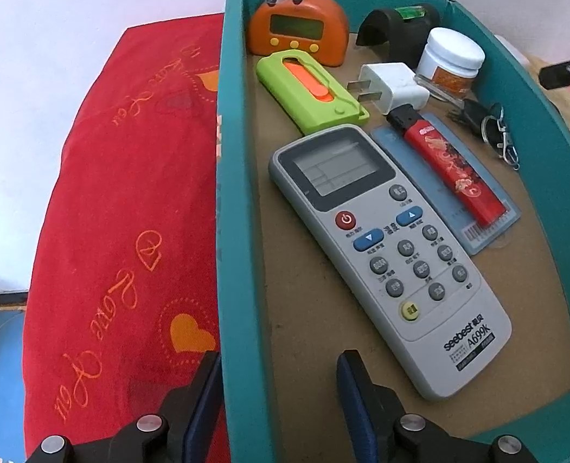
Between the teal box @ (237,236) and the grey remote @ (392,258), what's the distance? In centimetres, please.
6.4 centimetres or so.

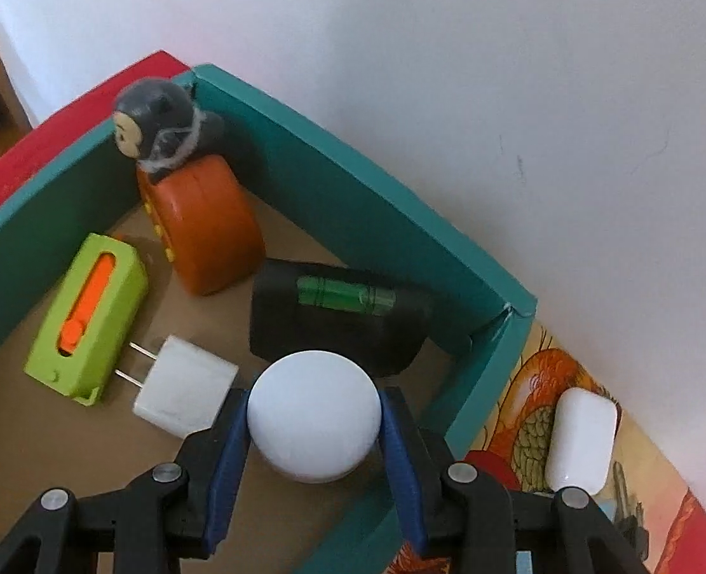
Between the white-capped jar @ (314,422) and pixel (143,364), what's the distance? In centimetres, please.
9.2 centimetres or so.

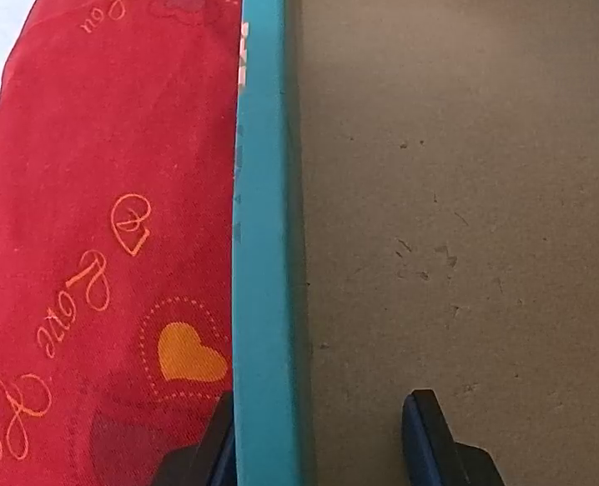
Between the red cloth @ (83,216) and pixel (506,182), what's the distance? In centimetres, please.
13.9 centimetres or so.

